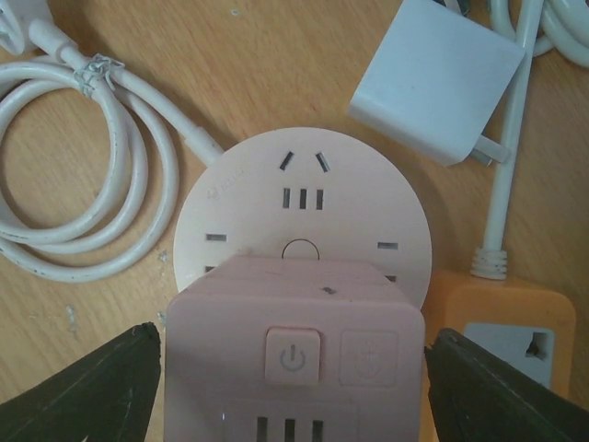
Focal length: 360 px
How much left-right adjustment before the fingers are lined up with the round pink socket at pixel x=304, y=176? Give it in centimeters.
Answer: Something like 0.4 cm to the right.
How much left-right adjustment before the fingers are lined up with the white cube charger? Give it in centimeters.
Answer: Something like 5.4 cm to the right.
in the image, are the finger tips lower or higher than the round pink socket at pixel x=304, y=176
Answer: In the image, the finger tips appear lower than the round pink socket at pixel x=304, y=176.
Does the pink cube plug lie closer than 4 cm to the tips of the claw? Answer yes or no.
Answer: yes
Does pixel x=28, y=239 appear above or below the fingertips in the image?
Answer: Pixel x=28, y=239 appears above the fingertips in the image.
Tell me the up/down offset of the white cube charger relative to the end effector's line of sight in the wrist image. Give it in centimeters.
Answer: That's 6.1 cm up, gripper frame.
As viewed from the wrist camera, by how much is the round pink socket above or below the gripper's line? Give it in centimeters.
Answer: Should be 2.6 cm up.
